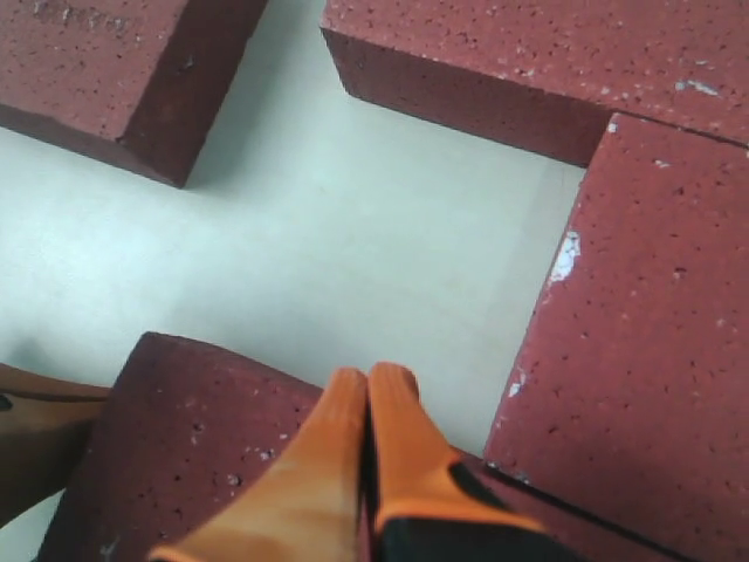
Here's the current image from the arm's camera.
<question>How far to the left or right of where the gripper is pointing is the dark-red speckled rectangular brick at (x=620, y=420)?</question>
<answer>right 72 millimeters</answer>
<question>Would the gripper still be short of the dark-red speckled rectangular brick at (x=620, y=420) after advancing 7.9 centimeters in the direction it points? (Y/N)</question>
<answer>N</answer>
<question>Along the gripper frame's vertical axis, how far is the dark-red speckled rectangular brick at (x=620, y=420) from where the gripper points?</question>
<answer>down 30 millimeters</answer>
